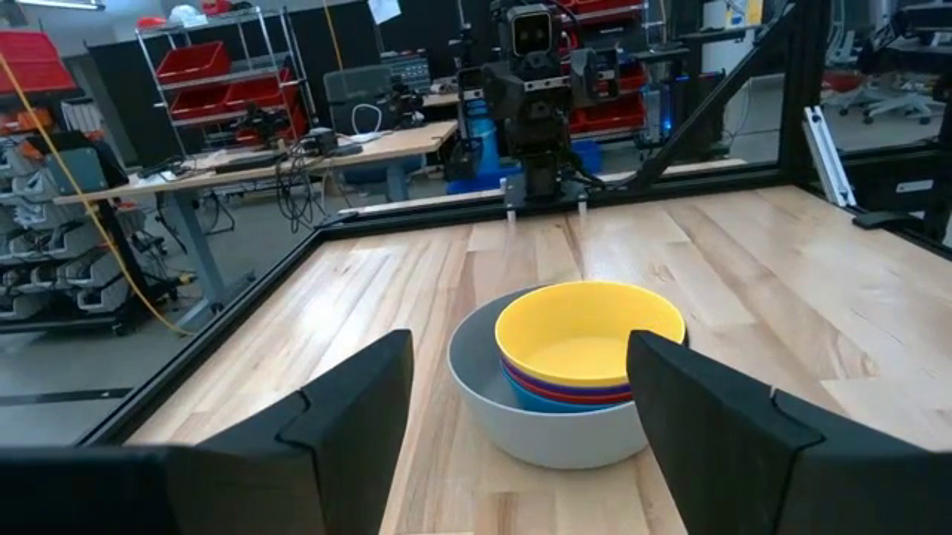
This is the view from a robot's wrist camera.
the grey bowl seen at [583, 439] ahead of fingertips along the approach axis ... 117 millimetres.
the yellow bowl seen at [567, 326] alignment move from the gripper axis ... Right by 52 millimetres and down by 99 millimetres.
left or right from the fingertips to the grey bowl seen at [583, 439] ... Right.
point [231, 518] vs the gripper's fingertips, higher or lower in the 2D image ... Lower.
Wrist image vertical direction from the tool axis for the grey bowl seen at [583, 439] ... Down.
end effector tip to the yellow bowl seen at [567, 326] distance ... 244 millimetres.
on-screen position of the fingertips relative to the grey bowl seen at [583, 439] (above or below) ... Above.
